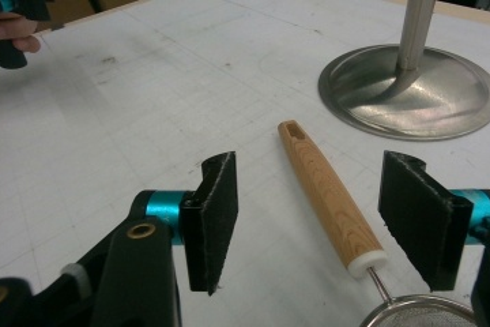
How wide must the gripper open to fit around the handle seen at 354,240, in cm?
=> 2.0
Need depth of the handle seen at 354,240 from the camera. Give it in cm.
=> 14.3
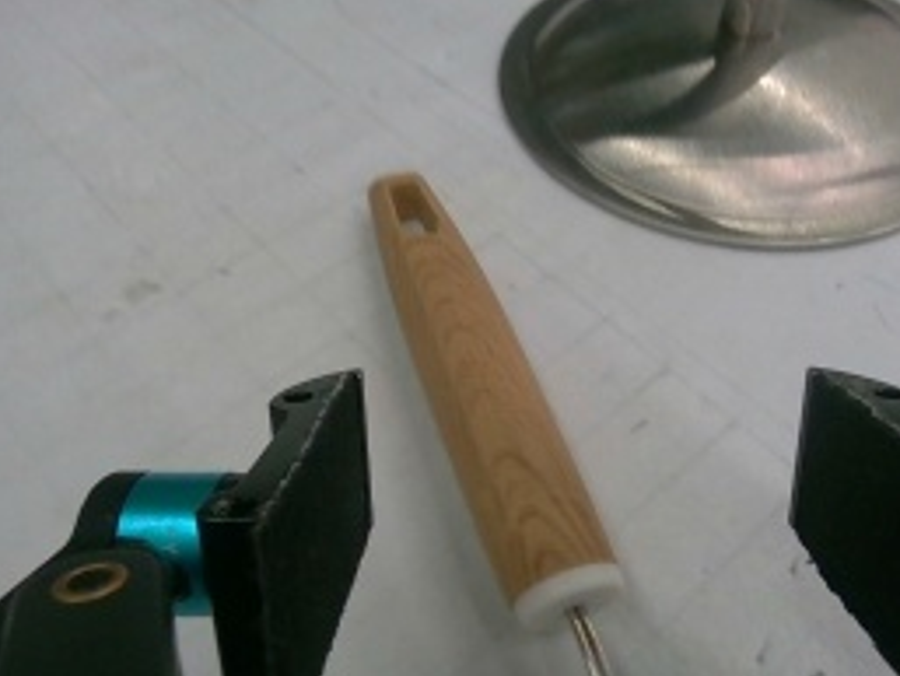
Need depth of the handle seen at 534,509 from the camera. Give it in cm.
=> 13.7
